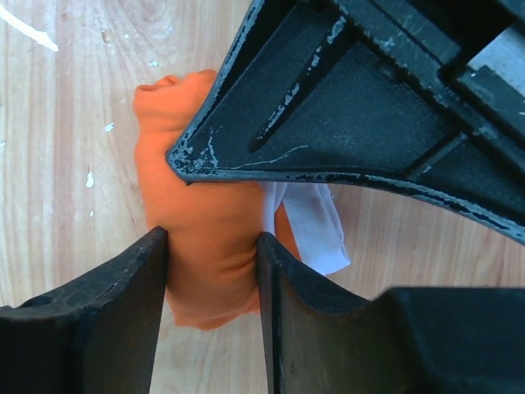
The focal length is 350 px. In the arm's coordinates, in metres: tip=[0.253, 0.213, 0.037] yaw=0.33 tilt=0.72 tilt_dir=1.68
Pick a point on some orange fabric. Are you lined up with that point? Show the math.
Orange fabric: at (207, 213)
Spot straight below the gripper: (211, 237)
Error right in the picture ≈ -0.003 m
Error up in the picture ≈ 0.014 m
Picture right, in the arm's axes = (cos(yaw), sin(yaw)) = (cos(0.33), sin(0.33)) = (0.946, 0.324)
Picture up, in the arm's axes = (-sin(yaw), cos(yaw)) = (-0.324, 0.946)
Move = error right · picture right + error up · picture up = -0.003 · (0.946, 0.324) + 0.014 · (-0.324, 0.946) = (-0.007, 0.012) m
Goal = tip + move = (0.253, 0.213) + (-0.007, 0.012) = (0.246, 0.225) m
Distance to move = √((-0.007)² + 0.012²) = 0.014 m
Lined up (within 0.02 m)? 0.014 < 0.02, so yes
